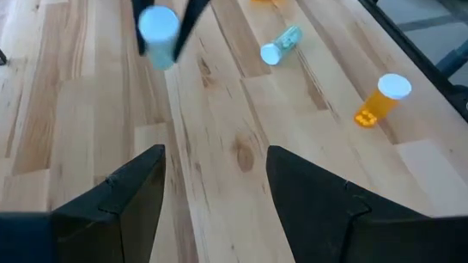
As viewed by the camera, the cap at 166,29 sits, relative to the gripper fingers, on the left.
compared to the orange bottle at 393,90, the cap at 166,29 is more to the left in this shot.
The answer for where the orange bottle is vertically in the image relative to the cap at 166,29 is down.
